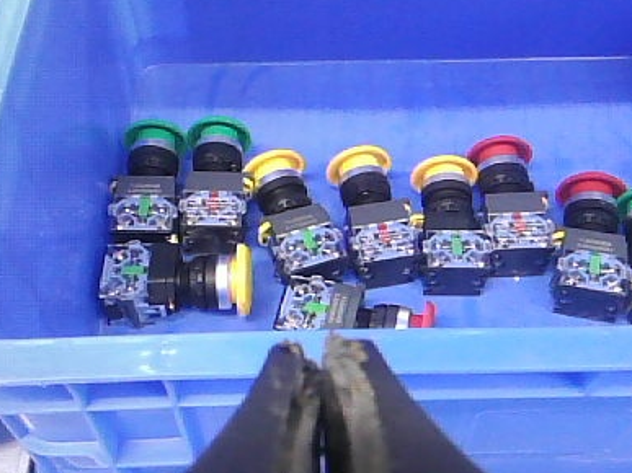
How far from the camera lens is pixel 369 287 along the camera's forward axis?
438 millimetres

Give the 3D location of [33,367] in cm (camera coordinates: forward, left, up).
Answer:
(23.5, 8.2, -3.8)

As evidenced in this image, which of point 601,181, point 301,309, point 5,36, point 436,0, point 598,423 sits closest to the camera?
point 598,423

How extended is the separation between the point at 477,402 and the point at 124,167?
0.903 feet

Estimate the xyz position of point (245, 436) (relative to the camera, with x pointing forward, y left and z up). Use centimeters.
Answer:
(9.4, 0.8, -2.3)

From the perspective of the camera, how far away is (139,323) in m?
0.415

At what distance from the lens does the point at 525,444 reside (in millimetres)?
312

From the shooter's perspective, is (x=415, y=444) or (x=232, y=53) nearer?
(x=415, y=444)

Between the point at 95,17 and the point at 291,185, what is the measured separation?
14.0 cm

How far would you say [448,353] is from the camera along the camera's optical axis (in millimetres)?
240

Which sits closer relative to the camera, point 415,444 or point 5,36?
point 415,444

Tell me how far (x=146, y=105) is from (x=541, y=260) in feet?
0.873

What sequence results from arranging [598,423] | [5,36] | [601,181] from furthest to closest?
[601,181], [5,36], [598,423]

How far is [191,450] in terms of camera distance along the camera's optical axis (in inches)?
11.28

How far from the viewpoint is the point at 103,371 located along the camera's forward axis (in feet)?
0.770

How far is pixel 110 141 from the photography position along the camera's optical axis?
0.454 metres

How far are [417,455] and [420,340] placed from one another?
0.159m

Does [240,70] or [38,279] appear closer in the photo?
[38,279]

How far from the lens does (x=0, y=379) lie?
0.233 m

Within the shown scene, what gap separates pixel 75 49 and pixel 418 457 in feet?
1.167

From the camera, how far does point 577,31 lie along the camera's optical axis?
53.2 cm

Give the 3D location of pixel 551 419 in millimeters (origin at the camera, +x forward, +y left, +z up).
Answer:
(293, -85, -66)

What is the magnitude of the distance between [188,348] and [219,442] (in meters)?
0.149
